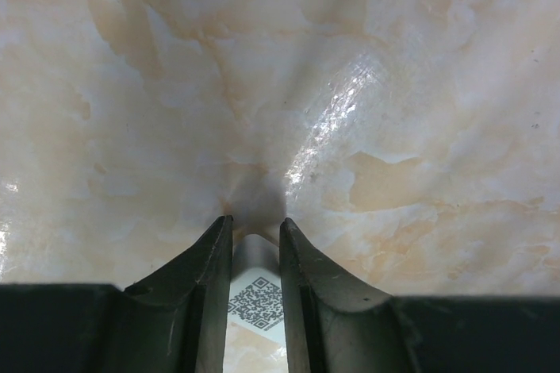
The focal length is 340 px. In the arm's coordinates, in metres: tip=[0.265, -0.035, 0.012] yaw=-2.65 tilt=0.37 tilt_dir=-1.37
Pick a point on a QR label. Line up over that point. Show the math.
QR label: pixel (256, 305)
Going straight down, the gripper lands at: (253, 222)
Gap right in the image ≈ -0.001 m
Gap up in the image ≈ -0.027 m
Image right, in the arm's axes = (cos(yaw), sin(yaw)) = (cos(-2.65), sin(-2.65)) = (-0.882, -0.472)
Image up, in the arm's axes = (-sin(yaw), cos(yaw)) = (0.472, -0.882)
Move = gap right × image right + gap up × image up = -0.001 × (-0.882, -0.472) + (-0.027) × (0.472, -0.882) = (-0.012, 0.024) m
Goal = tip + move = (0.265, -0.035) + (-0.012, 0.024) = (0.253, -0.011) m
Length of the move = √((-0.012)² + 0.024²) = 0.027 m
Lined up before the move (within 0.02 m)? 0.027 ≥ 0.02, so no
